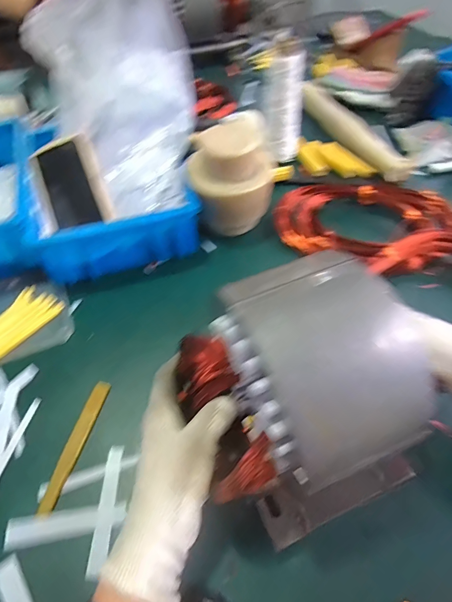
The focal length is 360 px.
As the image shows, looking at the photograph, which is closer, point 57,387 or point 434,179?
point 57,387

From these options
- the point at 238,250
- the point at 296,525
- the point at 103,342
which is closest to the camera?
the point at 296,525

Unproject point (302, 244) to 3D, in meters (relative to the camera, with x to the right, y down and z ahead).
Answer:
(0.105, -0.077, 0.497)

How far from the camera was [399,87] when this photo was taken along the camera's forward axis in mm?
696

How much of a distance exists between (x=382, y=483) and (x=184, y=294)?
0.313 metres

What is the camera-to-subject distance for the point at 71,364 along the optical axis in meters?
0.415

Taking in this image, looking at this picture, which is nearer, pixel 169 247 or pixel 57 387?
pixel 57 387

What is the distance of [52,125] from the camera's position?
1.774 feet

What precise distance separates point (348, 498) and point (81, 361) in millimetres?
311

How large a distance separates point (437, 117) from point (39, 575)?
894mm

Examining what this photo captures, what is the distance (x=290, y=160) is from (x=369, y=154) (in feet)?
0.437

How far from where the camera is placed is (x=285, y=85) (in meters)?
0.530

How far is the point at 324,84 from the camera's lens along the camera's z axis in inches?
29.95

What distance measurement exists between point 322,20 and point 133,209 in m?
1.026

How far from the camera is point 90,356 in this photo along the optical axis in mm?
429

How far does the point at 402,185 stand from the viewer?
0.562 metres

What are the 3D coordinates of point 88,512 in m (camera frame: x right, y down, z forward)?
(-0.122, 0.187, 0.320)

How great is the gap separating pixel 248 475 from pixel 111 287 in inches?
12.44

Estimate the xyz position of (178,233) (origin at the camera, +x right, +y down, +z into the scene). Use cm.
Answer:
(-6.0, -8.6, 46.2)

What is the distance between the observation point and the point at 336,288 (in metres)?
0.240

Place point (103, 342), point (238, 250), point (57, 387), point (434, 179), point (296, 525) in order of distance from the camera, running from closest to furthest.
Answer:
point (296, 525), point (57, 387), point (103, 342), point (238, 250), point (434, 179)

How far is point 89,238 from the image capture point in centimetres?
41.7

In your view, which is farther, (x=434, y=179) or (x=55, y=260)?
(x=434, y=179)
